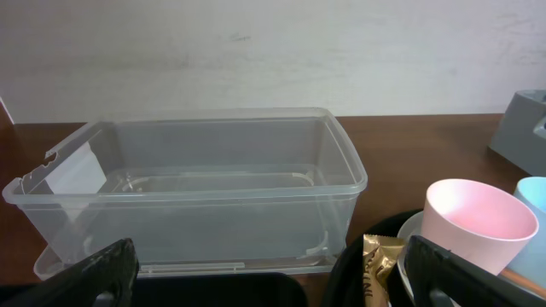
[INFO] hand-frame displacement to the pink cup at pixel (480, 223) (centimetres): 19.2 to the right; 9.7 down; 13.0 forward
